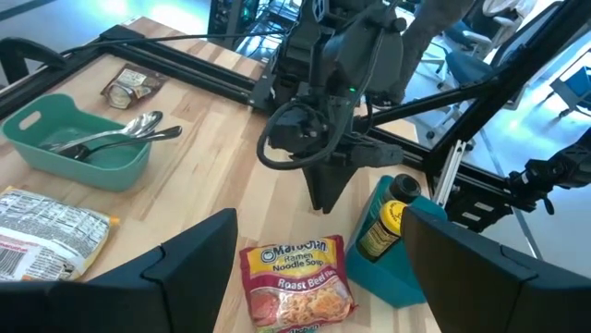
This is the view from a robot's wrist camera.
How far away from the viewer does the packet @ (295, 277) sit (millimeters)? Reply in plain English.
The packet @ (295, 277) appears at a camera distance of 363 mm.
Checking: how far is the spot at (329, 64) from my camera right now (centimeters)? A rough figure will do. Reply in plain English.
The range from the camera to the spot at (329, 64) is 30 cm.
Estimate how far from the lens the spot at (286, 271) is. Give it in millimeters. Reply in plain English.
The distance from the camera to the spot at (286, 271) is 367 mm.
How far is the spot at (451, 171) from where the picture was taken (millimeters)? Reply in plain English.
The spot at (451, 171) appears at a camera distance of 597 mm.
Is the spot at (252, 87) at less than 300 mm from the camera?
no
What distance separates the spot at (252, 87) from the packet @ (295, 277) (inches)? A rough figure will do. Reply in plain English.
Measured in 3D, the distance from the spot at (252, 87) to the packet @ (295, 277) is 17 in.
